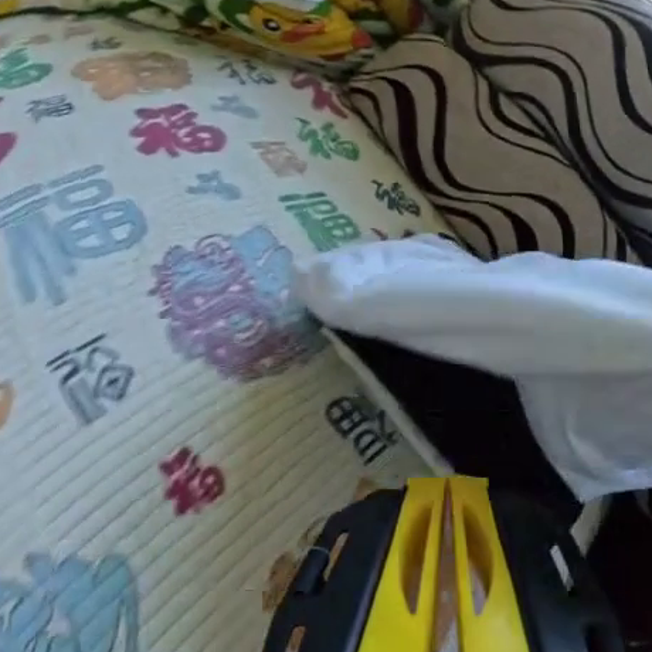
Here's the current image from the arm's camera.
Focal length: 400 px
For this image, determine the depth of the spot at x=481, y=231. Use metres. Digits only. 0.574
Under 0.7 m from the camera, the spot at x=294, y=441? Yes.
